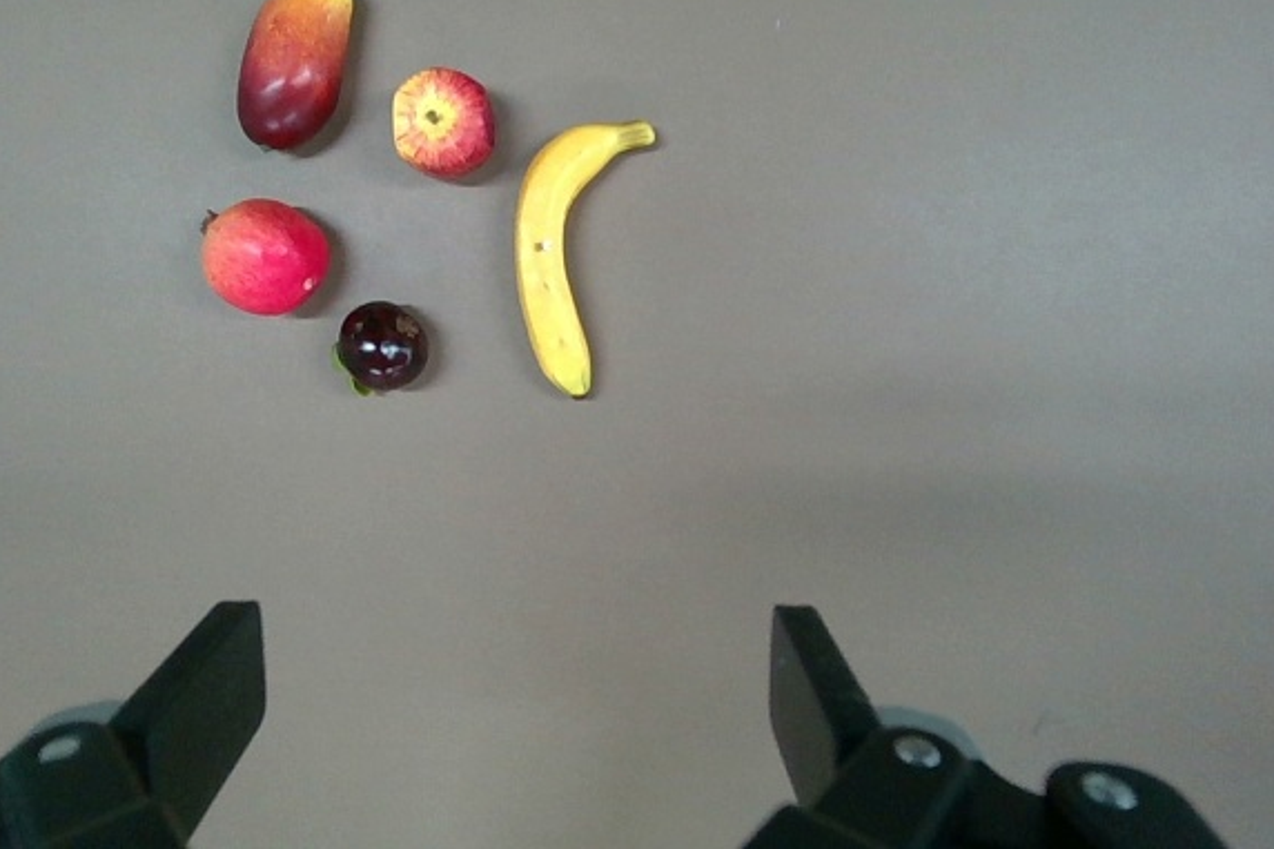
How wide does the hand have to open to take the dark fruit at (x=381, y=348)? 58 millimetres
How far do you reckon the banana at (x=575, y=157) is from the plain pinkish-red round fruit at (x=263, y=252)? 212 millimetres
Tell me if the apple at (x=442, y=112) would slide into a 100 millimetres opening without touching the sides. yes
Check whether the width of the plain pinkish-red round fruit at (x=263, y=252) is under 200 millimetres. yes
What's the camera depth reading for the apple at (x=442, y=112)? 548 millimetres
